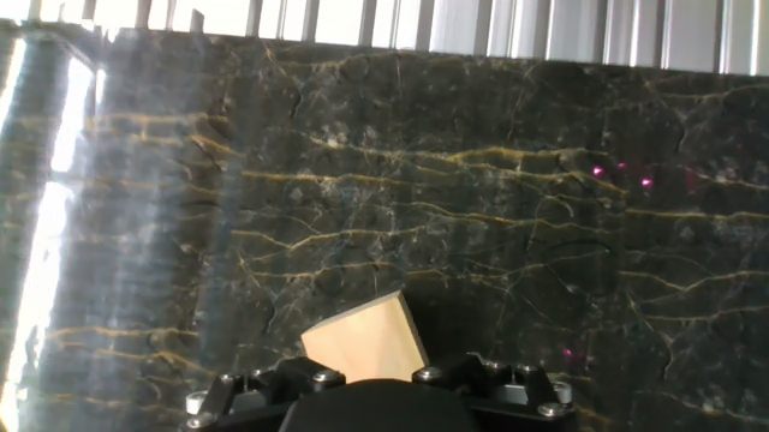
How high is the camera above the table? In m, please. 0.356 metres
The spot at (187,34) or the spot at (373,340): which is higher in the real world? The spot at (373,340)
